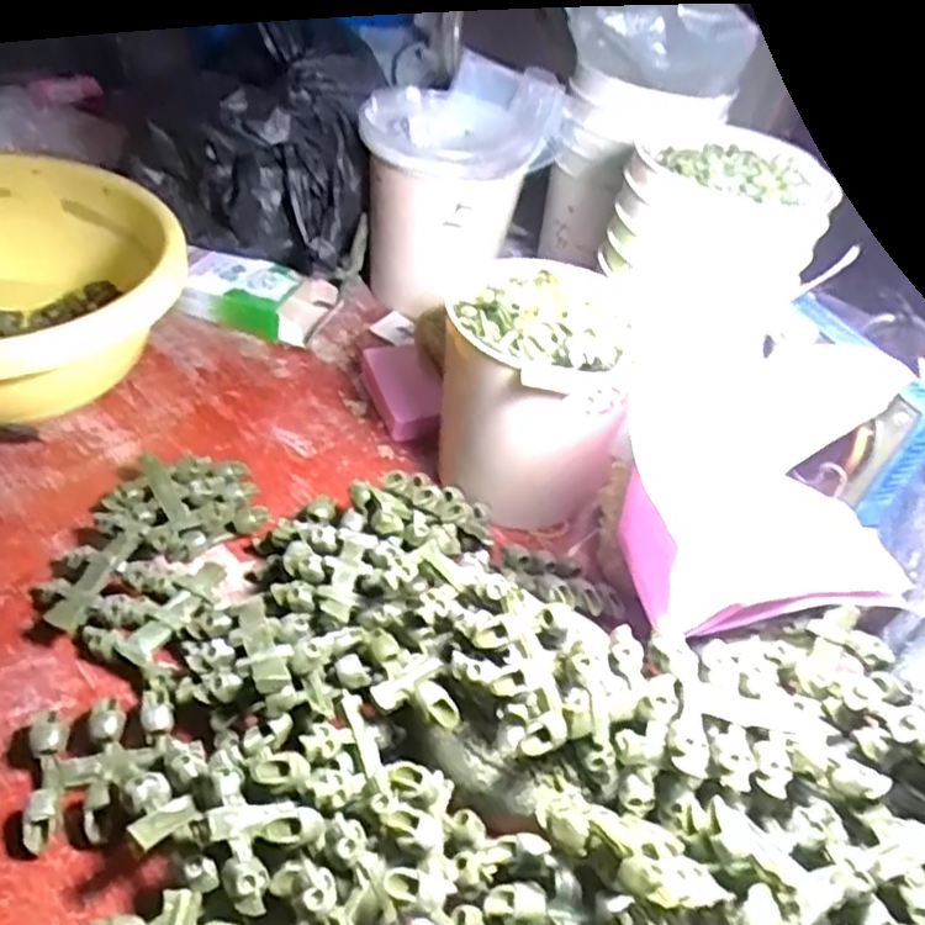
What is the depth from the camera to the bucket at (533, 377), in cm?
44.1
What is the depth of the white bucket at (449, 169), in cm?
59.0
